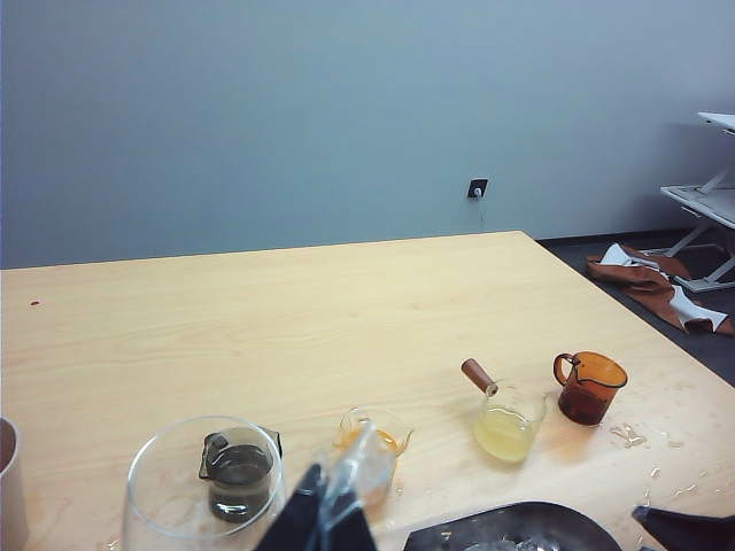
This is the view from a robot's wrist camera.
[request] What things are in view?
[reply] Glass cups with liquids, a black tray, a table, a wall outlet, brown and white cloth-like material
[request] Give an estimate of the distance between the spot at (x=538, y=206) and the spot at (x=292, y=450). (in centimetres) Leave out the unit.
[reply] 243
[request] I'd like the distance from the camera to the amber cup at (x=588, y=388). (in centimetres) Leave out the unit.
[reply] 56
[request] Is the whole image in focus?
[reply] No, the gripper at the bottom is blurry while the table behind it is clearer.
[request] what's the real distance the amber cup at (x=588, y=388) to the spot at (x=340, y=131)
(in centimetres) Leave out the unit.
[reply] 161
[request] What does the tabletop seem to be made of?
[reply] It seems to be made of light-coloured wood.
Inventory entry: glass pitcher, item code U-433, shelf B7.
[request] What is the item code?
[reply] The item code is U-433.
